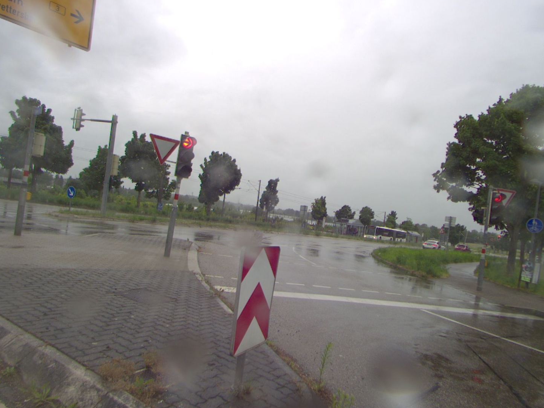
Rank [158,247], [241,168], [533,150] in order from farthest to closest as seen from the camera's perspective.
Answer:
[241,168]
[533,150]
[158,247]

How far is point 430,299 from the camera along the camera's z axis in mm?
9914

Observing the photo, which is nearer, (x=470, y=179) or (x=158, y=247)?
(x=158, y=247)

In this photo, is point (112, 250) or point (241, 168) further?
point (241, 168)

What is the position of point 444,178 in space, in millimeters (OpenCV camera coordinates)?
(9520, -1353, 20410)

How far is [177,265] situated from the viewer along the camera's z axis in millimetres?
9186

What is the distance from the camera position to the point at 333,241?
3374cm

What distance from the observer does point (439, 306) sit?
9068 millimetres

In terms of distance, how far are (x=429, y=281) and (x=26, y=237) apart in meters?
14.5

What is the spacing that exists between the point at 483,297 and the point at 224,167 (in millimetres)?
40940

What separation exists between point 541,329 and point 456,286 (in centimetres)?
624

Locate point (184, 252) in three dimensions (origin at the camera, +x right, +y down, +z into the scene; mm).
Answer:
(-2811, 1506, 12020)

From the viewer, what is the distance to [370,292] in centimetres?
975

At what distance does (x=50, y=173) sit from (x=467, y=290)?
39.4 meters

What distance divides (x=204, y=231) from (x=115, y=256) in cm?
1395

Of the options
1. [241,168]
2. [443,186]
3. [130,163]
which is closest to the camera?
[443,186]

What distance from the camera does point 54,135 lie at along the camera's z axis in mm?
38141

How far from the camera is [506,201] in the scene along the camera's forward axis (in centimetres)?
1335

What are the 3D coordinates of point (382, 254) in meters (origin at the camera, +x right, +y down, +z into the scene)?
(6.56, 2.89, 21.91)

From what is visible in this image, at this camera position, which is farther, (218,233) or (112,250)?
(218,233)

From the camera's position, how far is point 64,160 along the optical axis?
38668mm

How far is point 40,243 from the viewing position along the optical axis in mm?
9586

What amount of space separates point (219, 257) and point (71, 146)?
1312 inches
